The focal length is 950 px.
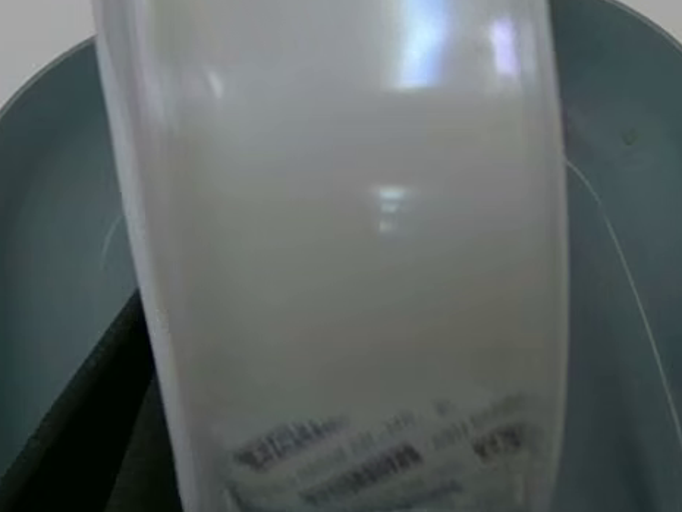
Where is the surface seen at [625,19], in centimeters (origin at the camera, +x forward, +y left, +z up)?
(18.6, -5.6, 4.6)

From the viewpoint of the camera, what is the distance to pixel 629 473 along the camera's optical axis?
0.16 m

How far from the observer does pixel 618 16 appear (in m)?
0.19

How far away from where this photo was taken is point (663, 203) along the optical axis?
0.590 feet

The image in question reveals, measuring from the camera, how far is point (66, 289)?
169 mm

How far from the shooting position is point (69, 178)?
17.4 cm

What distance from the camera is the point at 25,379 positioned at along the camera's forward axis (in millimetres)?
160

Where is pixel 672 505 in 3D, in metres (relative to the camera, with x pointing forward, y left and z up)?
(0.159, -0.057, -0.043)

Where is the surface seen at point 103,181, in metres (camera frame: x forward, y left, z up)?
(0.178, 0.043, 0.014)

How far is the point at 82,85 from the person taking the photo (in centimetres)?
17.5

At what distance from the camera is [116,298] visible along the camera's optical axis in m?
0.17

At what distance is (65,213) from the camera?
0.17 meters
